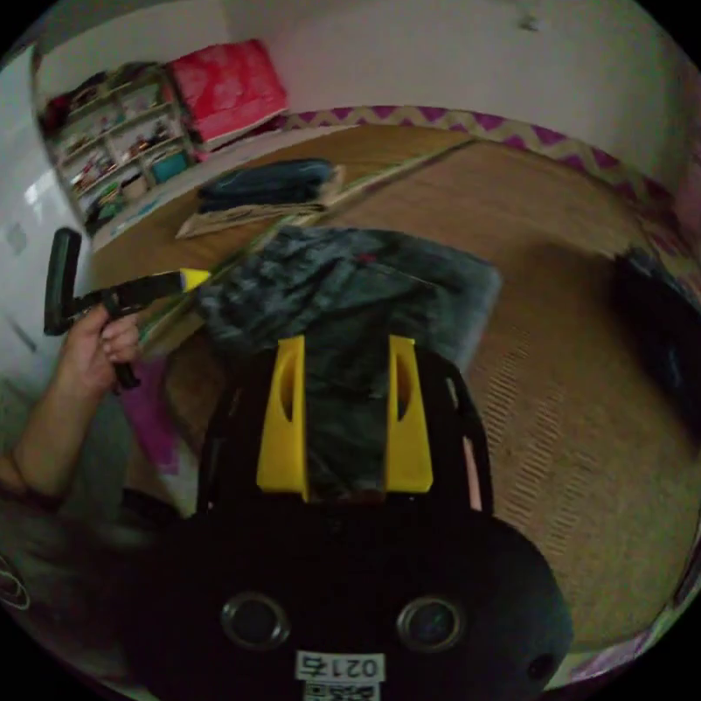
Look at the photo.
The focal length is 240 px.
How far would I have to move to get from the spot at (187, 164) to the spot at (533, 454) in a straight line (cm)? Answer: 304.3 centimetres
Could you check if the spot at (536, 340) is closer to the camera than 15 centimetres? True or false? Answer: false
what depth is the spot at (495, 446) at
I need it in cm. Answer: 20.8 centimetres
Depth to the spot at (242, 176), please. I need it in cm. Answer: 56.2 centimetres
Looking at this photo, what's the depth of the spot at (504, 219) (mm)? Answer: 457 millimetres
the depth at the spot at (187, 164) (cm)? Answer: 168.6 centimetres
